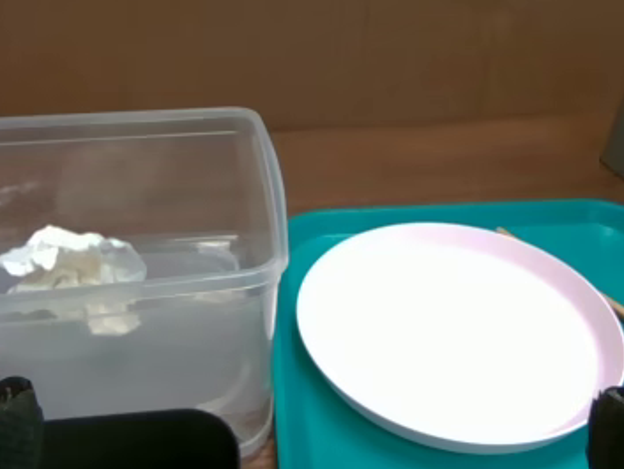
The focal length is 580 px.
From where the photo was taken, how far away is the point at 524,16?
592mm

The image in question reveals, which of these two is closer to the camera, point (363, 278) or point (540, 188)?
point (363, 278)

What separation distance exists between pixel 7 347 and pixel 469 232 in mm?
293

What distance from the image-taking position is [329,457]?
0.920 ft

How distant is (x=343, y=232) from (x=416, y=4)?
27.7 centimetres

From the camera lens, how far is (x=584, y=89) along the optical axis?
65.0cm

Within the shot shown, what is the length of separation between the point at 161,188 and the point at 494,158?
0.33 meters

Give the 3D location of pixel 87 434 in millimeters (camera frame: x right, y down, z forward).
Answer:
(-94, 84, 246)

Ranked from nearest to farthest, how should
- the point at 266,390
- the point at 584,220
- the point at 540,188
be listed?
the point at 266,390
the point at 584,220
the point at 540,188

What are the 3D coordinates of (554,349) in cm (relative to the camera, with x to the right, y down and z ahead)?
(14.0, 6.6, 33.2)

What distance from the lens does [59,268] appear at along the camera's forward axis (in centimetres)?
30.3

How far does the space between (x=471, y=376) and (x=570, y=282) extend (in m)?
0.10

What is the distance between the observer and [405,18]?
57.3 cm

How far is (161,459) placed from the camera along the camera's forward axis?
25.7cm

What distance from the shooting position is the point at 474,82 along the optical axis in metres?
0.62

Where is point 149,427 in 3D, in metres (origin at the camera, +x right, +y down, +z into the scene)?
(-0.069, 0.081, 0.247)

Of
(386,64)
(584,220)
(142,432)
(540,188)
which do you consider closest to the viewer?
(142,432)

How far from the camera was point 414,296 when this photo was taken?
0.37 meters

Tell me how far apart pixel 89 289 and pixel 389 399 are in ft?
0.53

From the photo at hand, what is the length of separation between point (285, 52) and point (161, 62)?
0.12m

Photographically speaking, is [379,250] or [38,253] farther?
[379,250]

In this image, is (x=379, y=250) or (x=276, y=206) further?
(x=379, y=250)

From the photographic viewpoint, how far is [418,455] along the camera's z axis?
0.925 feet
